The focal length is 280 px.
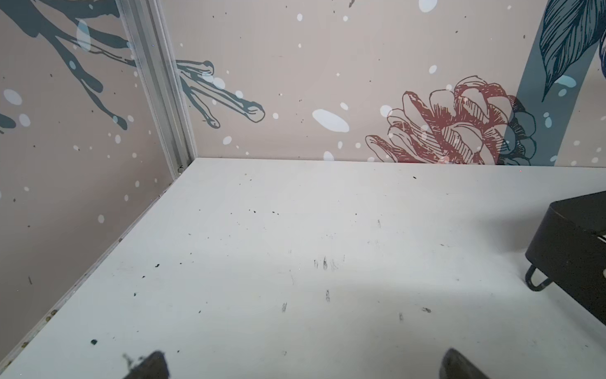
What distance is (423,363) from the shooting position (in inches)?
7.74

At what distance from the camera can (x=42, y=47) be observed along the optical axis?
297 millimetres

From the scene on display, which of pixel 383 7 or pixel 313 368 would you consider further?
pixel 383 7

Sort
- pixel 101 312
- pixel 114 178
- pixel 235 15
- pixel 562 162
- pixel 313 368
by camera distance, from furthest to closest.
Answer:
pixel 562 162
pixel 235 15
pixel 114 178
pixel 101 312
pixel 313 368

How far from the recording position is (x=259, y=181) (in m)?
0.415

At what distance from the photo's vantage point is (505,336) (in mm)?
211

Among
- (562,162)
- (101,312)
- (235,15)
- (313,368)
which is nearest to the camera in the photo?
(313,368)

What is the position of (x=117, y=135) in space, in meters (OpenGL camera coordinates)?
(-0.261, 0.070, -0.394)

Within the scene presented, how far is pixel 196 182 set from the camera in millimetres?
418

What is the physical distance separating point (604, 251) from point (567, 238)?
23mm

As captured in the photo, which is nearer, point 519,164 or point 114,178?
point 114,178

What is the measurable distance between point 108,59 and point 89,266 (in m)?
0.255

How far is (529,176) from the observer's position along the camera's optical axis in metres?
0.401

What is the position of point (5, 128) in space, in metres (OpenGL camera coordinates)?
(-0.281, 0.053, -0.264)

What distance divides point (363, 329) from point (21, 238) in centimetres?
34.1

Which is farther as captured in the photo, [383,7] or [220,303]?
[383,7]

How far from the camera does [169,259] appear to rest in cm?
29.0

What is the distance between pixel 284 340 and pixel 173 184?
294 mm

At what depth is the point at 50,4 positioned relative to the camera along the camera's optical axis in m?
0.304

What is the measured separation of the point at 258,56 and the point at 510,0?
35.2cm

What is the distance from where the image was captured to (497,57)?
0.410 meters

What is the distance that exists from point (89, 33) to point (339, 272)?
0.401 m

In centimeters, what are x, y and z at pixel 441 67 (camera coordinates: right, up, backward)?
(20.5, 16.9, -42.3)
